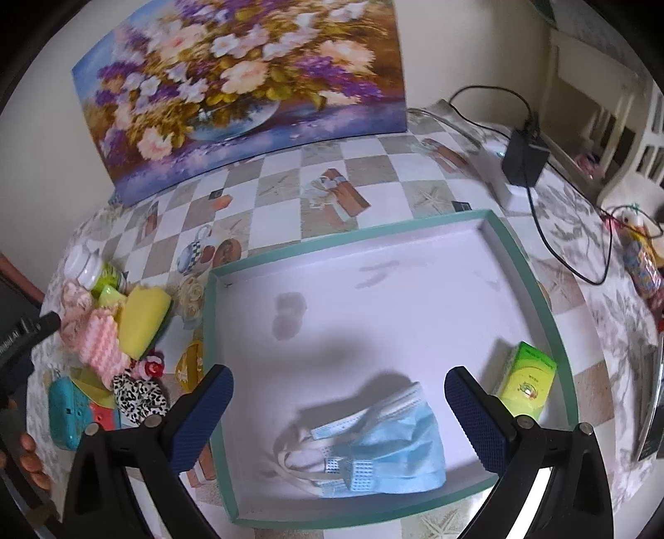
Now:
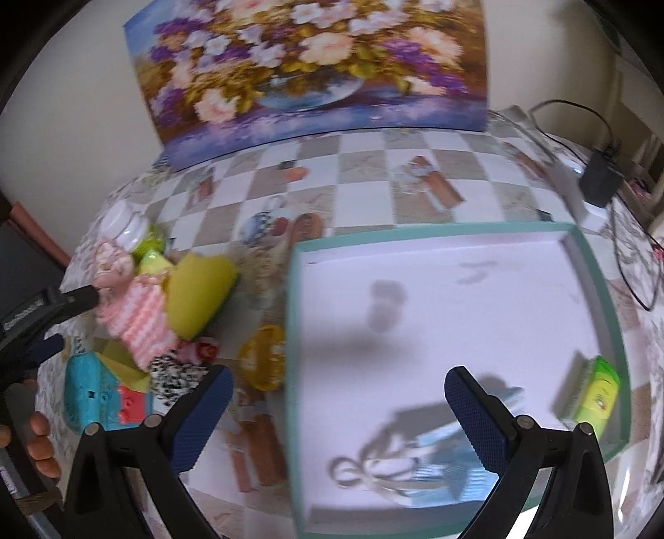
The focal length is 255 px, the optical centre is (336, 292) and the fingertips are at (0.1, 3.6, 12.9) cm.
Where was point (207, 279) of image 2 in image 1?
[149, 307]
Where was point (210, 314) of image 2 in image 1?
[151, 337]
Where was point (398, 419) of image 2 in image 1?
[302, 416]
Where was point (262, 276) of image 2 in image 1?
[193, 300]
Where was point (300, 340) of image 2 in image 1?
[218, 352]
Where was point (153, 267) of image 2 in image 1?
[109, 300]
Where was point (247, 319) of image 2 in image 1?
[182, 338]
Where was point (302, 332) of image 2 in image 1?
[219, 345]
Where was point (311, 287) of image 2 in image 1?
[227, 306]
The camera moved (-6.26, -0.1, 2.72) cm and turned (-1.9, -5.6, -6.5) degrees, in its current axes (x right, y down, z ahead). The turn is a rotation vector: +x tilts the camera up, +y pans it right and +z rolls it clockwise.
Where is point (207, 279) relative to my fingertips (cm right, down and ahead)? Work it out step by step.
In image 1: (149, 307)
Lens distortion: too large to triangulate
Depth by eye ≈ 19.2 cm
Right of the camera ≈ -10.7 cm
Down from the camera ≈ -1.0 cm
Offset = (right, down, depth) - fingertips = (-10.7, -1.0, 19.2) - (0.1, 3.6, 12.9) = (-10.8, -4.6, 6.3) cm
If I closed now, would that point be between the fingertips? no
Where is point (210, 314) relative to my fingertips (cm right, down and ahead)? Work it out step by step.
In image 1: (151, 337)
Lens distortion: too large to triangulate
Depth by eye ≈ 18.8 cm
Right of the camera ≈ -10.2 cm
Down from the camera ≈ 1.8 cm
Offset = (right, down, depth) - fingertips = (-10.2, 1.8, 18.8) - (0.1, 3.6, 12.9) = (-10.3, -1.8, 5.9) cm
If I closed now, would that point be between the fingertips? no
